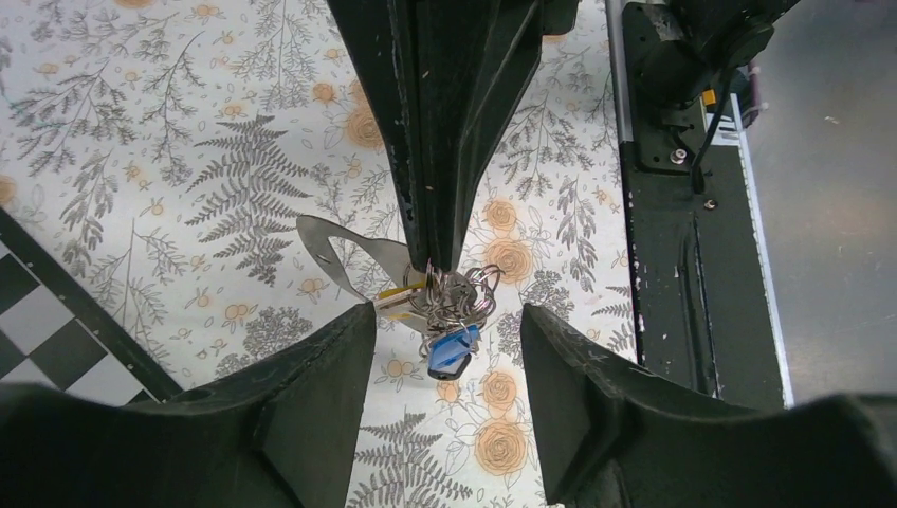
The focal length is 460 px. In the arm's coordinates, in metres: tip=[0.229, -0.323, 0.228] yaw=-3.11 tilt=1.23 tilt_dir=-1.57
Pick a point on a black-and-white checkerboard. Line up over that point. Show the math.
Black-and-white checkerboard: at (70, 351)
Going straight down, the gripper lands at: (420, 380)
Error right in the image ≈ -0.242 m
Error up in the image ≈ 0.014 m
Image right, in the arm's axes = (cos(yaw), sin(yaw)) = (cos(-3.11), sin(-3.11)) = (-1.000, -0.032)
Image up, in the arm's axes = (-sin(yaw), cos(yaw)) = (0.032, -1.000)
Move = error right * image right + error up * image up = -0.242 * (-1.000, -0.032) + 0.014 * (0.032, -1.000) = (0.242, -0.006) m
Goal = tip + move = (0.229, -0.323) + (0.242, -0.006) = (0.471, -0.329) m
Length of the move = sqrt(0.242^2 + (-0.006)^2) = 0.242 m
Lined up to begin with (within 0.02 m)? 0.242 >= 0.02, so no
